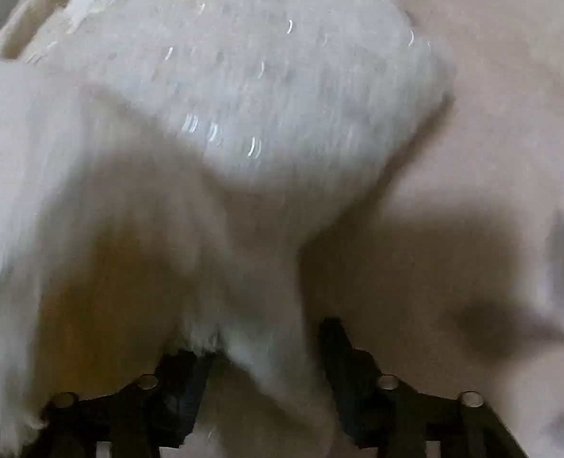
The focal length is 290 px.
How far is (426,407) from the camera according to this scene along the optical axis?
0.201ft

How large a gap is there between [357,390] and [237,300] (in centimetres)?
4.8

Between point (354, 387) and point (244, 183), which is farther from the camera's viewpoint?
point (244, 183)

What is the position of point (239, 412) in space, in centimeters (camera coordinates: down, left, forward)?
(6.5, 1.4, 9.0)

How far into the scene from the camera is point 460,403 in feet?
0.193

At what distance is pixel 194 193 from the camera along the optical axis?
3.79 inches

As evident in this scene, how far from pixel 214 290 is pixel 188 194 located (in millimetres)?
33

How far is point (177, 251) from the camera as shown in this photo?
0.094m

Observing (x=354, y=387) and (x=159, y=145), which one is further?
(x=159, y=145)

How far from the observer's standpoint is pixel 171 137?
9.8cm

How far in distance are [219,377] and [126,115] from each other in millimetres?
105

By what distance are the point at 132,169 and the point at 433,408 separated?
123mm

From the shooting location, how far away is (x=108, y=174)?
96 millimetres

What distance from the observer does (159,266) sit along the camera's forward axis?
3.68 inches

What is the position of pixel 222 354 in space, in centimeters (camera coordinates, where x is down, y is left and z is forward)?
(4.3, 2.0, 9.3)

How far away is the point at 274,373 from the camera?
9.3cm

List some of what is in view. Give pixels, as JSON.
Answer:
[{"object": "bedsheet", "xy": [508, 117]}]
